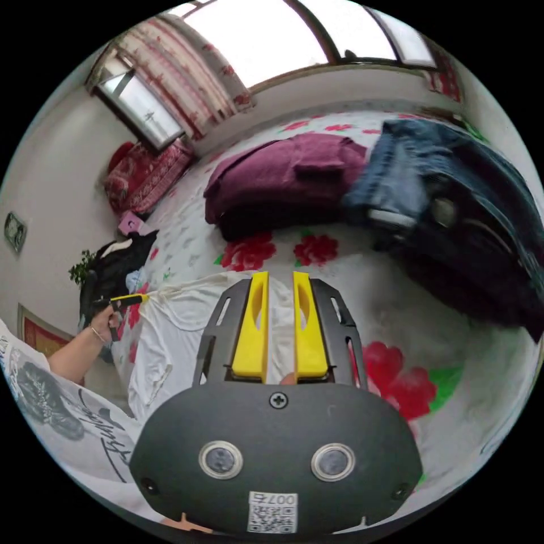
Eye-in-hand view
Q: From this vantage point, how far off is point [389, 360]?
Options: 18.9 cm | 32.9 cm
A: 18.9 cm
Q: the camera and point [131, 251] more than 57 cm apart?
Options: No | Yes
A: Yes
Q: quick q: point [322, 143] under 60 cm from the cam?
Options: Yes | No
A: Yes
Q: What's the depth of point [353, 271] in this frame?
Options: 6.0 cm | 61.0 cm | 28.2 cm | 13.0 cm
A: 28.2 cm
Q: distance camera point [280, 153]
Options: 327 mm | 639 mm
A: 327 mm
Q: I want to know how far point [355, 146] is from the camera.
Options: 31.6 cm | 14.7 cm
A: 31.6 cm
